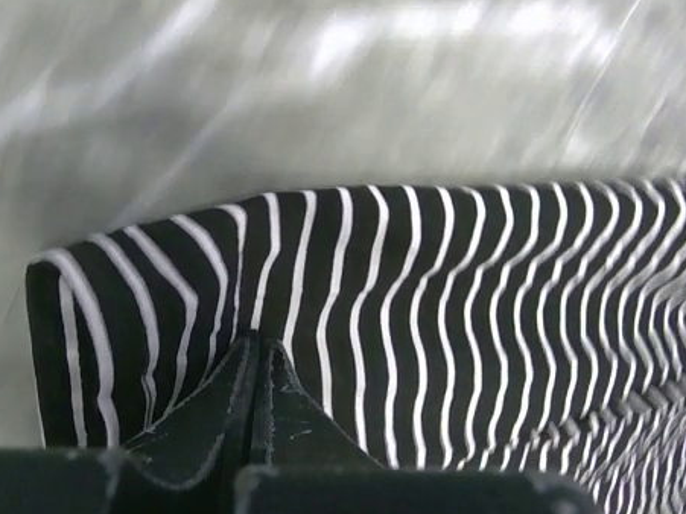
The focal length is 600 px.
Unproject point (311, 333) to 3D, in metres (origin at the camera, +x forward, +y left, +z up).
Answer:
(0.156, 0.009, -0.020)

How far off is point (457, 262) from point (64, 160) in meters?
0.108

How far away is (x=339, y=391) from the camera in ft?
0.556

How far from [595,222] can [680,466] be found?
200 mm

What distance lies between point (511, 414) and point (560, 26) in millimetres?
129

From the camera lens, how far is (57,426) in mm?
125

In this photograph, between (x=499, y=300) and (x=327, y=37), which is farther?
(x=499, y=300)

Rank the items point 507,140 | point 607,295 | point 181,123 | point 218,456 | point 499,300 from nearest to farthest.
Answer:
point 218,456
point 181,123
point 507,140
point 499,300
point 607,295

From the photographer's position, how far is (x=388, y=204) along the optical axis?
0.152 metres

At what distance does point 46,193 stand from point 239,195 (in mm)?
41

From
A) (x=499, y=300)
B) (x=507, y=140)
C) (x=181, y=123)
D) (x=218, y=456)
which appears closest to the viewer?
(x=218, y=456)

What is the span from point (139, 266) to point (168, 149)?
2.5cm

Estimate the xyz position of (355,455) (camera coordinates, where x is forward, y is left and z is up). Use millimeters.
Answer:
(82, -2, -27)

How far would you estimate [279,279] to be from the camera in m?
0.142

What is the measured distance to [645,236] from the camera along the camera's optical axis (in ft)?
0.707

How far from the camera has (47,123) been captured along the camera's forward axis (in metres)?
0.107

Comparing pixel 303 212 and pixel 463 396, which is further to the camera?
pixel 463 396

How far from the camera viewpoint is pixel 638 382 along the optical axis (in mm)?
261

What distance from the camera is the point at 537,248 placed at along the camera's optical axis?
191mm

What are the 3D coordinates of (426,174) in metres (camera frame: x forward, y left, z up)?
(0.161, -0.022, 0.022)

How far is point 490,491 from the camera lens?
1.30 inches

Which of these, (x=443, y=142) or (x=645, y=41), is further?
(x=645, y=41)

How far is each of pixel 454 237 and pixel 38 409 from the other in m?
0.114
